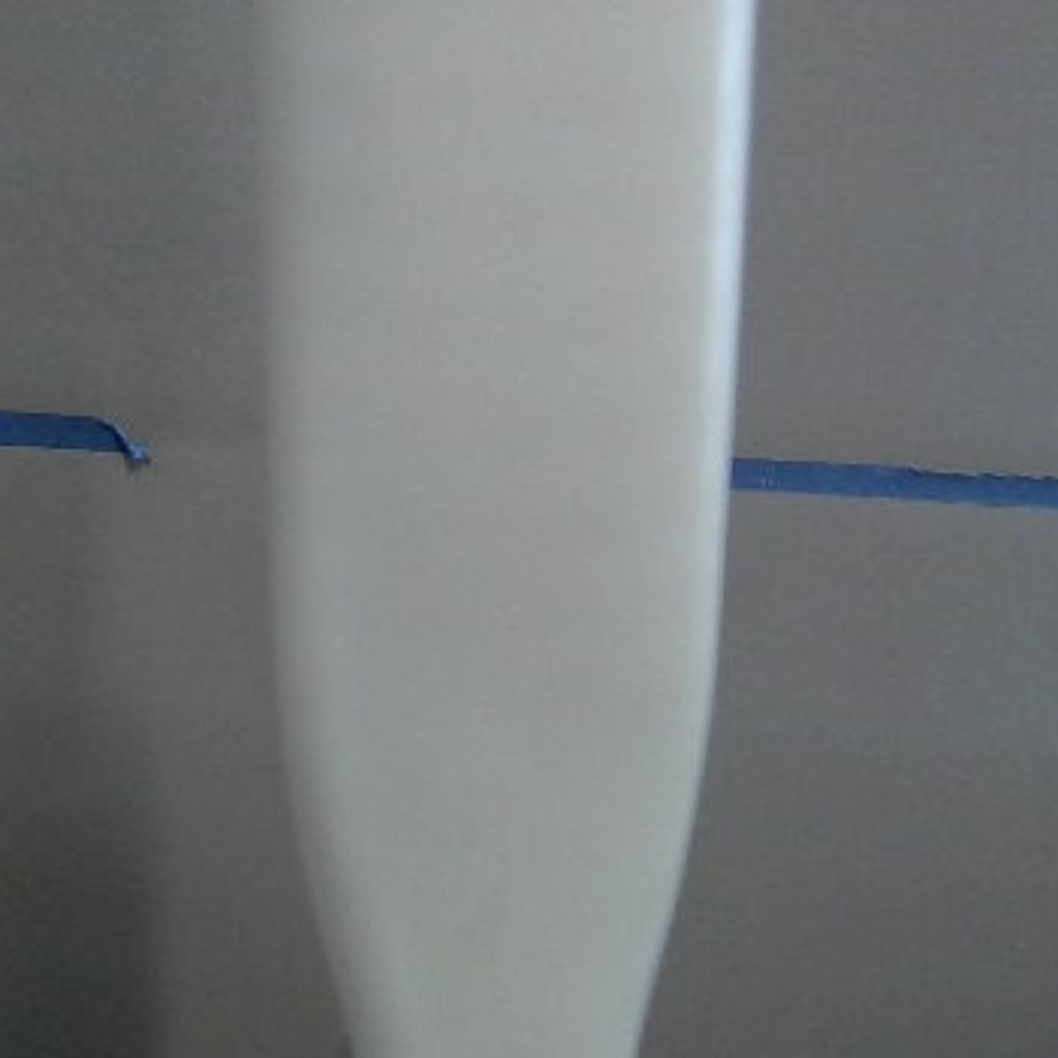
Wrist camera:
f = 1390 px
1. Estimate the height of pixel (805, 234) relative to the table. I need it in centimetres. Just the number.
0.0
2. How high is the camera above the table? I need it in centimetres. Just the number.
41.6
